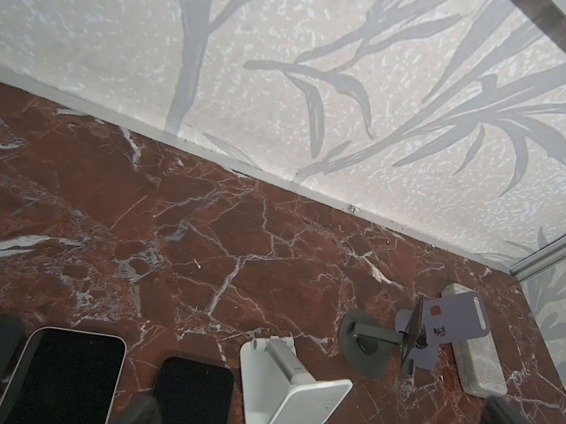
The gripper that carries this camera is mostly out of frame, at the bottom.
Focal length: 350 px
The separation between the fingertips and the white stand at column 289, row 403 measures 20cm.
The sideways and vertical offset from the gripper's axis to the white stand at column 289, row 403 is 2cm left and 16cm down.
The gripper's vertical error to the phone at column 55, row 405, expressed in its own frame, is 15cm down.
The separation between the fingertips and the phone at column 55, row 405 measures 27cm.
